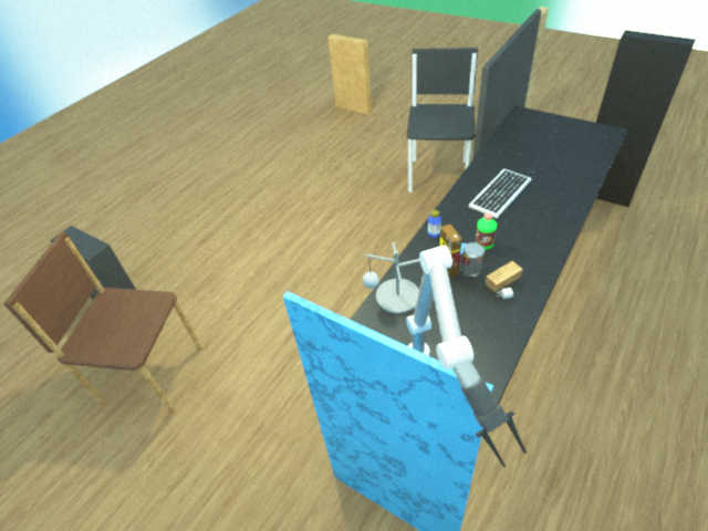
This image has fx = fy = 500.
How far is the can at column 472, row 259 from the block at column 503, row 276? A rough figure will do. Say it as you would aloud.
Thirteen centimetres.
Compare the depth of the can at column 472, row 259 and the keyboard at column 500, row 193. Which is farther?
The keyboard.
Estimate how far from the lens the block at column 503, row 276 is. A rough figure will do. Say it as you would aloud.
One hundred seventy-seven centimetres.
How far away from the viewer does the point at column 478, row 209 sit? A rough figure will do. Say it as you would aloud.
Two hundred eight centimetres.
